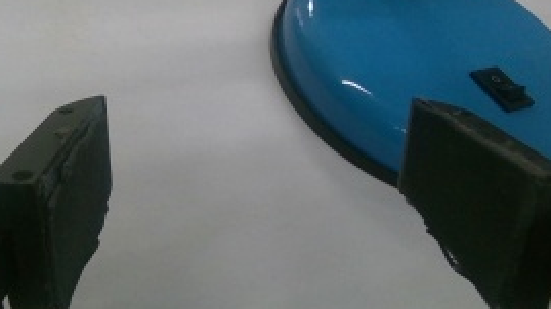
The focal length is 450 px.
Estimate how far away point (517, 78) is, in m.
0.183
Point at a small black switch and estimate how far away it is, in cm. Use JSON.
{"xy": [502, 89], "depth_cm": 17.2}
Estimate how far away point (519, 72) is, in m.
0.186
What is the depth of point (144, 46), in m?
0.190
